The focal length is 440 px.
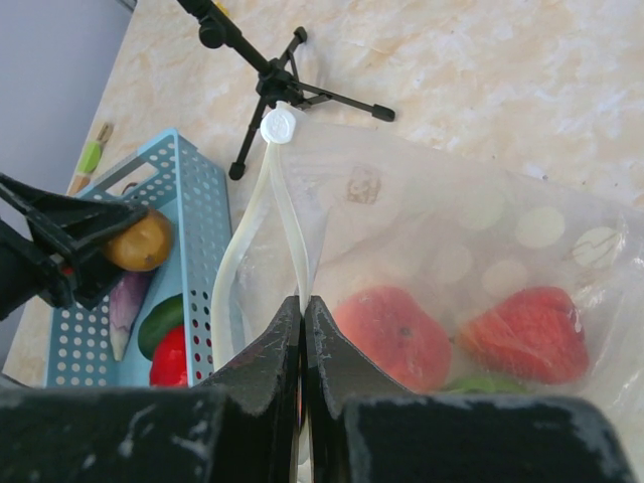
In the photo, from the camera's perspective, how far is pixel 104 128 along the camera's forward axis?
71.2 centimetres

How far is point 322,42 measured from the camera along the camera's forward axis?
1.662 ft

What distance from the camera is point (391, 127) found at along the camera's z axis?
41.7cm

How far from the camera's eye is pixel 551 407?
0.110 ft

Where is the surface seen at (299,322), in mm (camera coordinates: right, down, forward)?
(-6, 22, 117)

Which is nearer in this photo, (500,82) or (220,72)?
(500,82)

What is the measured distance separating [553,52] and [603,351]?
0.781ft

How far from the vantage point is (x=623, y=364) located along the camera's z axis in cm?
26.7

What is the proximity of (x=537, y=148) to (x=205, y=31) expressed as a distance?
0.282m

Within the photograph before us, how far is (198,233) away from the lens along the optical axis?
0.421 m

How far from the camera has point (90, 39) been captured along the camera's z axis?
805 millimetres

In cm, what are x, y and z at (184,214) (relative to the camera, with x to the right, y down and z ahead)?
(-13.1, -2.5, 41.3)

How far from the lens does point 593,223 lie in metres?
0.295

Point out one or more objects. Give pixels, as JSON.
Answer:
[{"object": "orange-red fruit", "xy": [392, 338]}, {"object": "zipper", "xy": [278, 200]}, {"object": "zip-top bag", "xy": [492, 230]}]

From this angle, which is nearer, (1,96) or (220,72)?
(220,72)

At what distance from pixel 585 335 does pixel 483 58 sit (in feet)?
0.819

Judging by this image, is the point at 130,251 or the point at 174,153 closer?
the point at 130,251

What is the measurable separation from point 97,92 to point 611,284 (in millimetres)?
876
